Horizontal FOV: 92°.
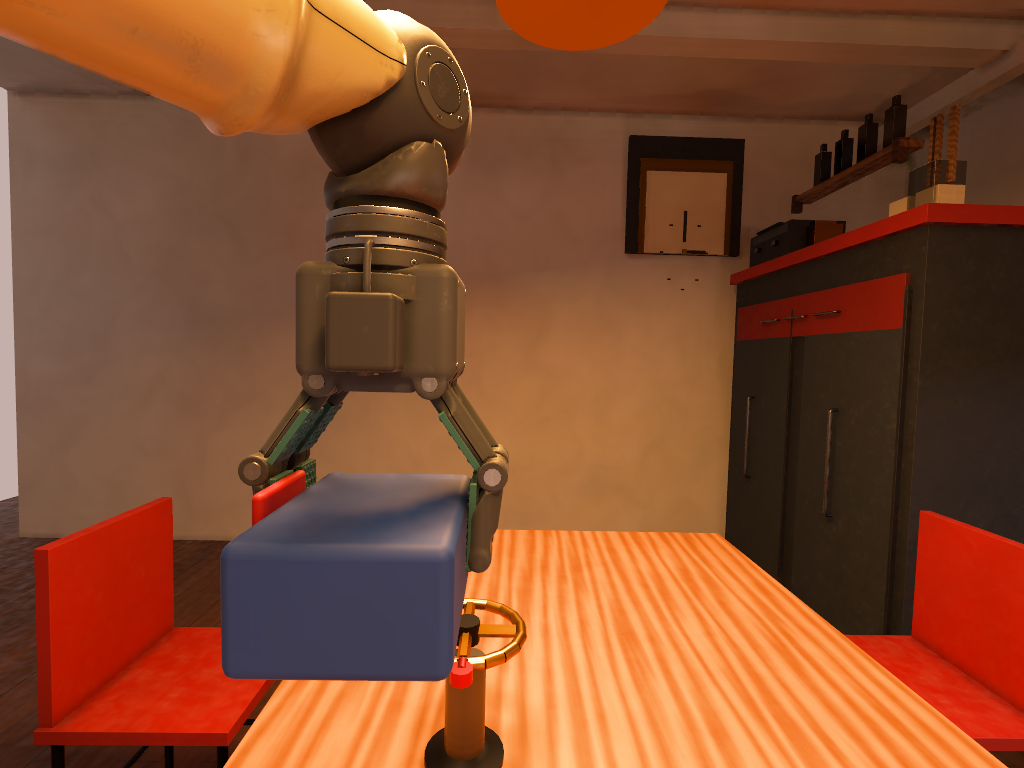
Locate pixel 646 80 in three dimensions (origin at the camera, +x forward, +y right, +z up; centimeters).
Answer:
(314.1, 86.0, 194.1)

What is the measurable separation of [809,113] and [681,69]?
3.891 ft

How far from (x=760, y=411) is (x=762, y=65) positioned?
2084 millimetres

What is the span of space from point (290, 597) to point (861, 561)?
8.604 feet

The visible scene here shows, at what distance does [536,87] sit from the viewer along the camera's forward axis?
10.673 feet

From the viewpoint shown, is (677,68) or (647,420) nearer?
(677,68)

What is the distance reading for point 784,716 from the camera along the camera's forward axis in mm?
775

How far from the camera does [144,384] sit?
11.754 feet

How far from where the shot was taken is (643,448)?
3687 mm

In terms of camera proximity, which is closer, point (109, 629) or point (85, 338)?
point (109, 629)

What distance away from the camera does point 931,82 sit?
10.127 ft

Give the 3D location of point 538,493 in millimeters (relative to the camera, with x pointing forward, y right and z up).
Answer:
(3687, 199, -822)

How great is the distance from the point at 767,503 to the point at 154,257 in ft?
14.55

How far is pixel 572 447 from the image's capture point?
3.67m

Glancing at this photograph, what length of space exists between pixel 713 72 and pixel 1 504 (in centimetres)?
664.1

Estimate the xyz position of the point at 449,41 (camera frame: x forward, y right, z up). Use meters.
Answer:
(2.567, -0.327, 1.790)

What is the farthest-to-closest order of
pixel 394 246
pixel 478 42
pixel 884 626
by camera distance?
1. pixel 478 42
2. pixel 884 626
3. pixel 394 246

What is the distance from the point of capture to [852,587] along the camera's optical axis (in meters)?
2.19

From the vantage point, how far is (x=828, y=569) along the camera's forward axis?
2351 millimetres

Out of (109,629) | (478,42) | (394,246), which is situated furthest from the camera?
(478,42)

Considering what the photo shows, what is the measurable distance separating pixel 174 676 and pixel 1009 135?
4.78 metres

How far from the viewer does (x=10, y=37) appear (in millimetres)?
154
